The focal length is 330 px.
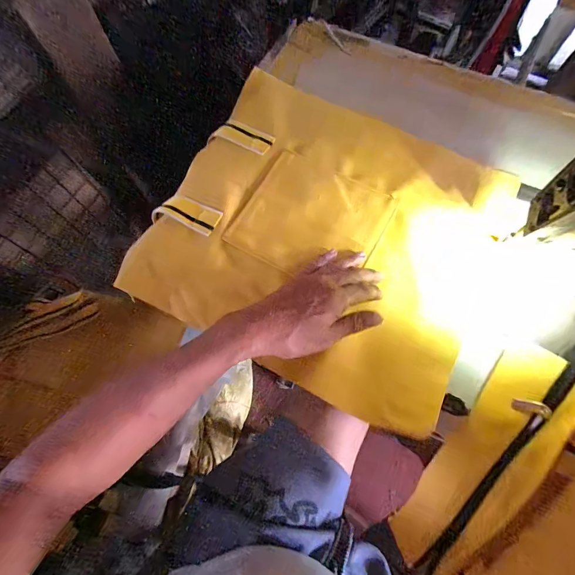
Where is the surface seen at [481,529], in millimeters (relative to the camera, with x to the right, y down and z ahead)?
(179, 223, 303)

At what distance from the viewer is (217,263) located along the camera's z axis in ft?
1.237

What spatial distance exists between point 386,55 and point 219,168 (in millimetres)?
333

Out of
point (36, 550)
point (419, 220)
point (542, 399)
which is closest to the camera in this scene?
point (36, 550)

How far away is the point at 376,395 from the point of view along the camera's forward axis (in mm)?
326

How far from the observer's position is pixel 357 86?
51.0cm

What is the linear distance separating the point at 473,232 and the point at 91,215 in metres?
0.897

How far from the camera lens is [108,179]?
0.877m

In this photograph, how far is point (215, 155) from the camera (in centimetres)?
42.4

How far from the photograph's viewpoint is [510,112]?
0.463 metres

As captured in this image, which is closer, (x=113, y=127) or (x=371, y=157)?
(x=371, y=157)

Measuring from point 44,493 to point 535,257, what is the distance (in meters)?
0.531

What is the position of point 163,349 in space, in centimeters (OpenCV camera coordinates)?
(-13.5, 6.8, 35.9)

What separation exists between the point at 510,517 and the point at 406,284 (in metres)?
0.227

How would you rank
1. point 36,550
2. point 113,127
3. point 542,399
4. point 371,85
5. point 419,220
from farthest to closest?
point 113,127
point 371,85
point 419,220
point 542,399
point 36,550

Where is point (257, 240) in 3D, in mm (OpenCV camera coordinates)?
(-36, -55, 387)

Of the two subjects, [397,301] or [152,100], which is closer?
[397,301]

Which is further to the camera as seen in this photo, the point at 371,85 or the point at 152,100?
the point at 152,100

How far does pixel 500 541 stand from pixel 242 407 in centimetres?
77.4

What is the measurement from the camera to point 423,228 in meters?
0.401

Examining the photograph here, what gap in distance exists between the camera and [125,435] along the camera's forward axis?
27.1 cm

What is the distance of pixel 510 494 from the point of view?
29.3cm

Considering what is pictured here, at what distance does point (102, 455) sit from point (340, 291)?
24.2cm
